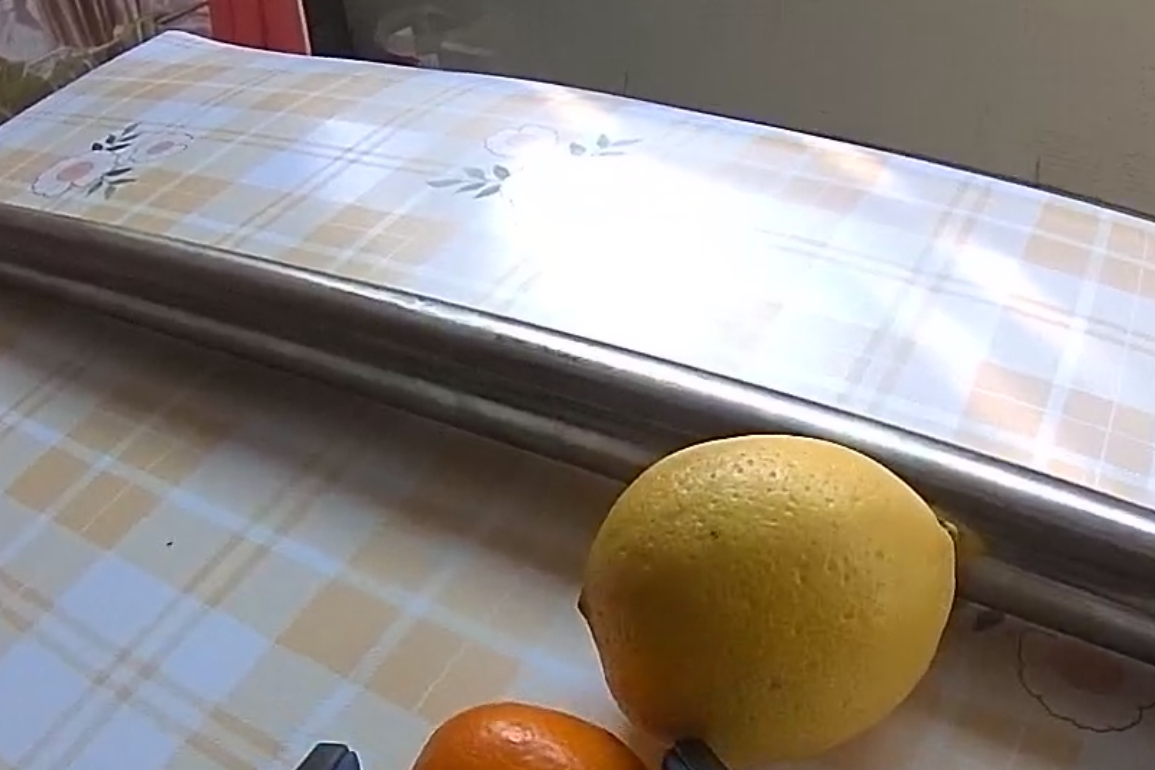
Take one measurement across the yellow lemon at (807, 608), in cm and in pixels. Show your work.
True size ~ 5.8 cm
Edge pixels: (592, 545), (935, 646)
Apparent size = sqrt((935 - 592)**2 + (646 - 545)**2) = 358 px
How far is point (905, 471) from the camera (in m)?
0.197
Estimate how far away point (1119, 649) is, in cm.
18.0
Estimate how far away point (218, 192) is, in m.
0.380
